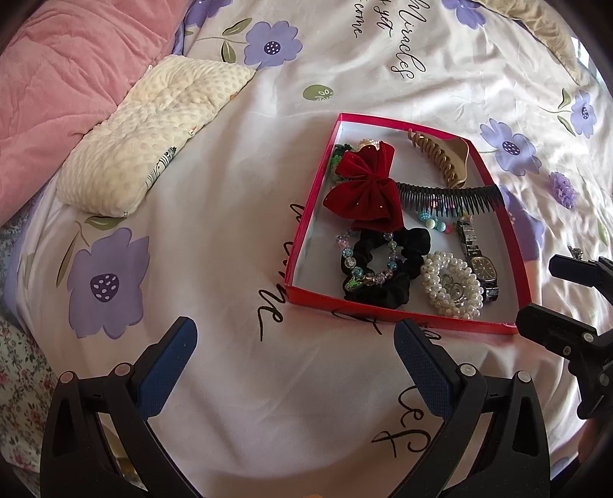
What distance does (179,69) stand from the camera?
36.7 centimetres

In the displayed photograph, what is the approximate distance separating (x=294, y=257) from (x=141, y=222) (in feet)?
0.66

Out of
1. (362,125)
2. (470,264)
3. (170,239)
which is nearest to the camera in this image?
(470,264)

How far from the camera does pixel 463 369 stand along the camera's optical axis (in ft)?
0.21

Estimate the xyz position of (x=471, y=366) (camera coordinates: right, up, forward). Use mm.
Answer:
(66, -43, 63)

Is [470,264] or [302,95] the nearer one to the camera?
[470,264]

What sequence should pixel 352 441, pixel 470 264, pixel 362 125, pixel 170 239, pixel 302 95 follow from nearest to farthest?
pixel 352 441, pixel 470 264, pixel 170 239, pixel 362 125, pixel 302 95

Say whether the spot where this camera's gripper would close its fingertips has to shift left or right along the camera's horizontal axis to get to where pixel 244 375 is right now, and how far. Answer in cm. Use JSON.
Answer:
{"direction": "left", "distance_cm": 3.3}

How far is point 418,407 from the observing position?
4.42 inches

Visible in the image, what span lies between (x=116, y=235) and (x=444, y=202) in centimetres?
37.4

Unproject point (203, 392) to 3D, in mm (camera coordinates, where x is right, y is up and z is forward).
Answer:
(-63, -95, 133)

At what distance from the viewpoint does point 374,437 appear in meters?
0.11

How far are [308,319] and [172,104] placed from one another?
446 mm

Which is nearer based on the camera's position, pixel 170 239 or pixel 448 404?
pixel 448 404

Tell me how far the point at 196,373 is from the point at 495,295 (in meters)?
0.25

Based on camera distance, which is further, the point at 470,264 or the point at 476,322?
the point at 470,264

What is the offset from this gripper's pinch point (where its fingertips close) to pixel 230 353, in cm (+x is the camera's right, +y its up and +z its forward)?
(-4.4, -3.4, 1.6)

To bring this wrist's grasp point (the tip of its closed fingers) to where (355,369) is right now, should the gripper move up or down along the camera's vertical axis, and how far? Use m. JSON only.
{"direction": "down", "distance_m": 0.035}

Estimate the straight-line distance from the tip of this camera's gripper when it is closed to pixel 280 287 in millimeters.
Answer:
48

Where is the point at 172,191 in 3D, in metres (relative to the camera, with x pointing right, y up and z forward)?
(-0.155, 0.077, 0.261)

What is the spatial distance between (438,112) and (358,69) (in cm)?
18.8

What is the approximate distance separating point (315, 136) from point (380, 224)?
194 millimetres

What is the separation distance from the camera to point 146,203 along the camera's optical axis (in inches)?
10.08

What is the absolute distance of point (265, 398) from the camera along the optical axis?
12.8cm

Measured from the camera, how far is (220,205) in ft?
0.79

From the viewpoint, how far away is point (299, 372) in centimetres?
13.2

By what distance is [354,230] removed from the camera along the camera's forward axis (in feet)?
0.62
